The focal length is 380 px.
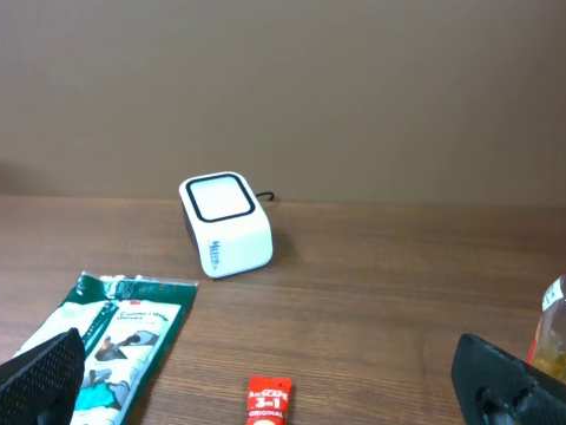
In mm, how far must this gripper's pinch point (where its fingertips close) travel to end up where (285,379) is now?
237

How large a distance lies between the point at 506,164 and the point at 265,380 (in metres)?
0.48

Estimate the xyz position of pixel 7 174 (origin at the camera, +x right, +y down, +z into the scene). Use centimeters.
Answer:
(-52.3, -7.3, 70.0)

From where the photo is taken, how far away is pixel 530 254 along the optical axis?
48.1cm

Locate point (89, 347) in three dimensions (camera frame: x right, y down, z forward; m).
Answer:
(-0.174, 0.121, 0.334)

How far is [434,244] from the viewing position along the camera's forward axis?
19.96 inches

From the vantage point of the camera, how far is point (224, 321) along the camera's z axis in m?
0.38

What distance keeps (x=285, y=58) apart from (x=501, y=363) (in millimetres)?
529

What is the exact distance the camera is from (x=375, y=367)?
0.33 metres

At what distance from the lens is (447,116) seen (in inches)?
21.77

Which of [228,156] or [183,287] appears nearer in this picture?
[183,287]

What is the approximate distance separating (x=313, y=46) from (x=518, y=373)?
1.728 feet

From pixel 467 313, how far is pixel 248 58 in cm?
43.0

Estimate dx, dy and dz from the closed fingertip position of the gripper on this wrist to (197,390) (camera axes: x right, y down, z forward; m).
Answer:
(-0.066, 0.110, 0.214)

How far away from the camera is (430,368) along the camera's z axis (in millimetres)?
325

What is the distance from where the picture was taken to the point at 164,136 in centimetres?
62.3

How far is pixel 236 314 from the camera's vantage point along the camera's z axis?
39.0 cm

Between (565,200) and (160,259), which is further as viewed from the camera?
(565,200)

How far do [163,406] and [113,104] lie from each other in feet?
1.60

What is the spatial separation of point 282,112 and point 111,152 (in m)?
0.31

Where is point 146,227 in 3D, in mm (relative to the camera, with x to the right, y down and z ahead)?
(-208, 22, 576)

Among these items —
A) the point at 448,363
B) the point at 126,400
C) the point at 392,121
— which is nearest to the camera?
the point at 126,400

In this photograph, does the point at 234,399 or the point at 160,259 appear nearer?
the point at 234,399

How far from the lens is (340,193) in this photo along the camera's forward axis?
24.78 inches

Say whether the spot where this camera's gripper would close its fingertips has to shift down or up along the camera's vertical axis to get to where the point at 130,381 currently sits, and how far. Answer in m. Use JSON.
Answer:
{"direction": "down", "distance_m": 0.098}

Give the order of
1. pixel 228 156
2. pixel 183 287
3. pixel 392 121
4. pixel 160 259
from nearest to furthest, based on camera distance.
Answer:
pixel 183 287 → pixel 160 259 → pixel 392 121 → pixel 228 156

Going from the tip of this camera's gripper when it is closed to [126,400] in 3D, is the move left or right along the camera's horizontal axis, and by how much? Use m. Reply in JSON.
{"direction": "left", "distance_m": 0.114}
